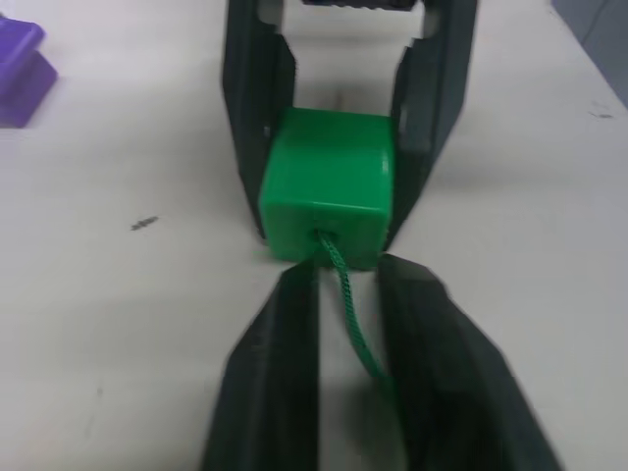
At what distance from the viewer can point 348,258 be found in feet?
0.318

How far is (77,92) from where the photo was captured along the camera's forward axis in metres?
0.143

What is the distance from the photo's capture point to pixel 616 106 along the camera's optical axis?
0.446 feet

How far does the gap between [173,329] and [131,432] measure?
0.023 meters

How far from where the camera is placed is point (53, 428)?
0.083 m

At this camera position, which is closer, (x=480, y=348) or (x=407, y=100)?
(x=480, y=348)

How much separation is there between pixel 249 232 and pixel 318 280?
2.8 centimetres

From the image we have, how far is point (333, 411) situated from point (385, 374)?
14 mm

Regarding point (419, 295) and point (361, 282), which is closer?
point (419, 295)

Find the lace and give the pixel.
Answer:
(348,300)

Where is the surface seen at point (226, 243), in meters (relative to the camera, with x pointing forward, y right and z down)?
(0.107, -0.024, 0.003)

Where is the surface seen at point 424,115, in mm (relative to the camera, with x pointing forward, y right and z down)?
(88, 25, -27)

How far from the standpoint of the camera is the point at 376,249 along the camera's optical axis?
0.092 metres

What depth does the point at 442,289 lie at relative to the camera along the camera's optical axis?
0.263 ft

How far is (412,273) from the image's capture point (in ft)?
0.286

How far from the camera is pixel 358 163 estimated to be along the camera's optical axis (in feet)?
0.289

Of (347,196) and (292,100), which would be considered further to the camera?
(292,100)

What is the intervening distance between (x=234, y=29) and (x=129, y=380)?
8.5cm
